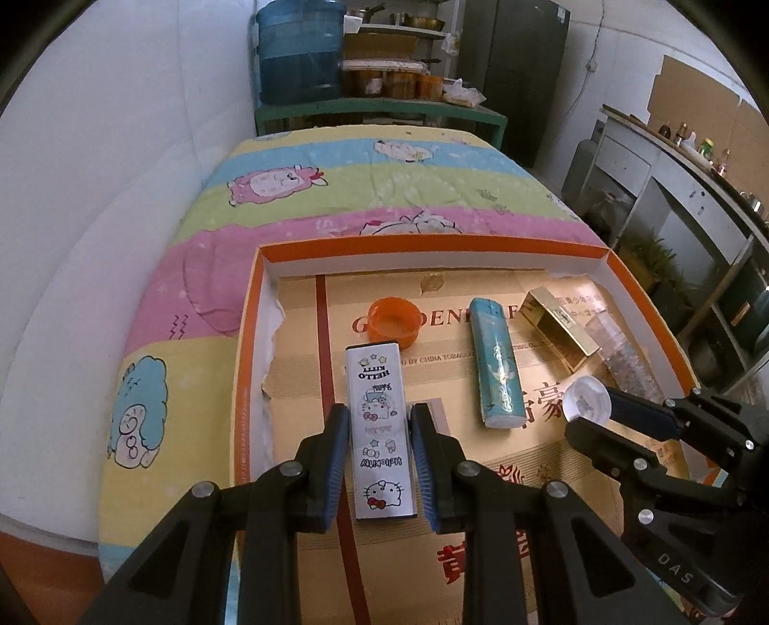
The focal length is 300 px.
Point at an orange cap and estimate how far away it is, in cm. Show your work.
Position in the image: (393, 322)
Edge pixels: (367, 314), (420, 329)
Span in the image = √((420 − 367)² + (329 − 314)²) = 55 px
Real span ≈ 3.0 cm
Distance from the camera = focal length × real span ÷ span in the image = 300 × 3.0 ÷ 55 = 16.4 cm
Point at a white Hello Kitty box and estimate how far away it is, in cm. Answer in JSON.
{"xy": [380, 428], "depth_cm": 11.7}
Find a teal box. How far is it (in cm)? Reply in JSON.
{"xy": [495, 368], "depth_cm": 14.4}
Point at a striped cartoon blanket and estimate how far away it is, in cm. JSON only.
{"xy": [337, 193], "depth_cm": 27.6}
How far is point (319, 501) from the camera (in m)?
0.068
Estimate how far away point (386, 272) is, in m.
0.198
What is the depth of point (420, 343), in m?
0.167
